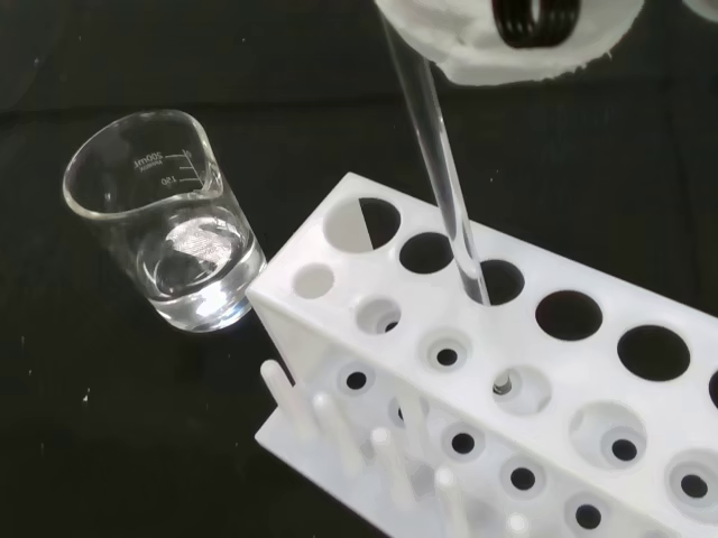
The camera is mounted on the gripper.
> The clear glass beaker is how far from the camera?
14.2 inches
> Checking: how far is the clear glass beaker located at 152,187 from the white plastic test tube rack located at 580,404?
9.6 inches
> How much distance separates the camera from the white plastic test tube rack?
8.5 inches
